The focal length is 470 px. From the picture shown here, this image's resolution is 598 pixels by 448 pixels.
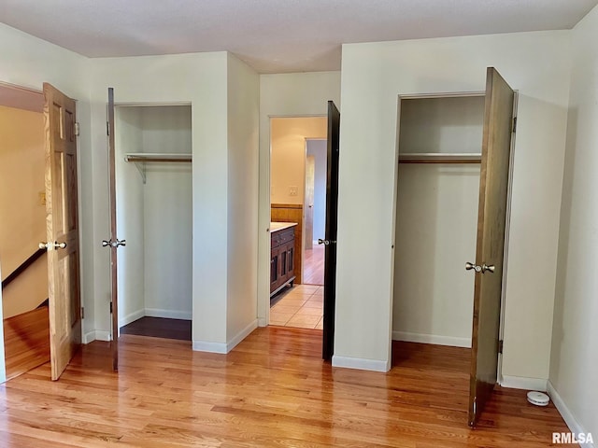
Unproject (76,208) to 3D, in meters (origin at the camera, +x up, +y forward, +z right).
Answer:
(0.13, 3.85, -1.84)

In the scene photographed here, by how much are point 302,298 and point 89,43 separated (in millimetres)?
3610

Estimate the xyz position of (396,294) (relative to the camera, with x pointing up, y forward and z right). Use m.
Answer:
(-0.65, 4.29, 0.90)

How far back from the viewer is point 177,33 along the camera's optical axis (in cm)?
325

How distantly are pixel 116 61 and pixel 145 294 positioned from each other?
7.57 feet

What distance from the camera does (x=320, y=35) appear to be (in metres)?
3.23

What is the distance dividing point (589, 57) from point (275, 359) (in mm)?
2986

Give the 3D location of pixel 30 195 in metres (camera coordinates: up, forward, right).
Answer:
(0.32, 5.21, -3.00)

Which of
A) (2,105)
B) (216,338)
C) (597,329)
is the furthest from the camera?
(2,105)

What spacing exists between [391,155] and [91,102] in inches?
102

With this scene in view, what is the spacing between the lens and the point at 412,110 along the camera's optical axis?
13.5 feet

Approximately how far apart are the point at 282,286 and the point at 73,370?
2.81 metres

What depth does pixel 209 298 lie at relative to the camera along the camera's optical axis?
3895mm

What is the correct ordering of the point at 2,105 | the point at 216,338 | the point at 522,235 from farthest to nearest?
the point at 2,105
the point at 216,338
the point at 522,235

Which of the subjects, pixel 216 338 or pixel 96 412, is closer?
pixel 96 412

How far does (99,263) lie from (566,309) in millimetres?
3644

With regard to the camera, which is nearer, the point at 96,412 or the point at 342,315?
the point at 96,412

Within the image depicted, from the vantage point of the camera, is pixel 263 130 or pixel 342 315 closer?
pixel 342 315

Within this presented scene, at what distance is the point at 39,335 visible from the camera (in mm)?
4234

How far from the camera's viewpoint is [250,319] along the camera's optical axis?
176 inches

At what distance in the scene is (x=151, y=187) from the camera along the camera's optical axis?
474cm

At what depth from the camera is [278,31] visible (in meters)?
3.16

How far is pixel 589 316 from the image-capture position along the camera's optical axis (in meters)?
2.56
